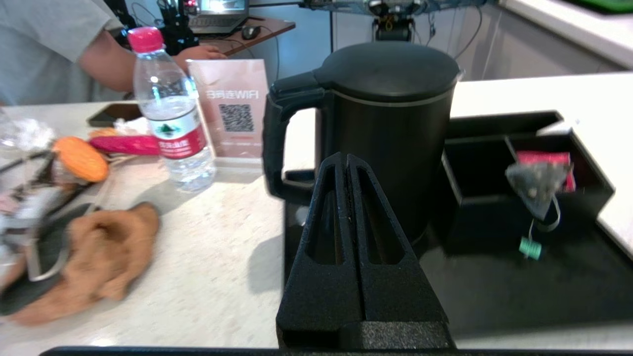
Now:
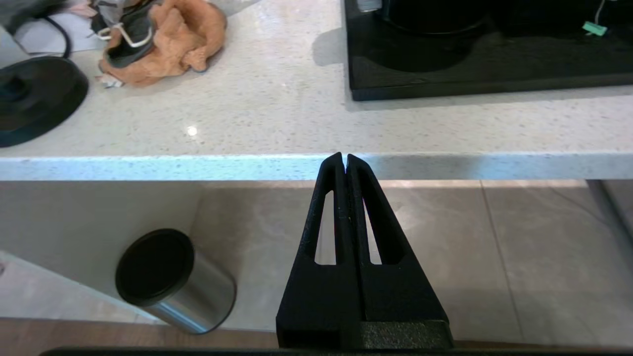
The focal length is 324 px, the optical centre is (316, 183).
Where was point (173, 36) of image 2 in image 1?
[87, 266]
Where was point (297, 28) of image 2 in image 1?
[235, 235]
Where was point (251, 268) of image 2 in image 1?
out of view
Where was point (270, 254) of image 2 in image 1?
out of view
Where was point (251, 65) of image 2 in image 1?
[178, 290]
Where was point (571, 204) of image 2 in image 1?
hidden
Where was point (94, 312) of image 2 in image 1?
out of view
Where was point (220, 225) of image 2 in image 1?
out of view
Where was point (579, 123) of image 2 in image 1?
out of view
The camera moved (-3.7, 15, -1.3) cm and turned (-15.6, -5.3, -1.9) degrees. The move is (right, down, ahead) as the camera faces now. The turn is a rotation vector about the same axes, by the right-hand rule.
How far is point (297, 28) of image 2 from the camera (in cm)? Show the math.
Match in image 1: (235, 235)
Lens distortion: small
Without the rotation = (235, 235) rotated by (15.6, 5.3, 1.9) degrees = (267, 144)
Parallax in y = 144 - 28 = 116 px
Pixels from centre = 144 - 183 = -39 px
Depth = (focal length * move down - pixels from centre * move ahead) / parallax = (324 * 15 - (-39) * (-1.3)) / 116 = (4860 - 50.7) / 116 = 4809.3 / 116 = 41.5 cm
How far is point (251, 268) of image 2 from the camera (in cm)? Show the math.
Match in image 1: out of view, so can't triangulate
Depth by eye ≈ 110.8 cm
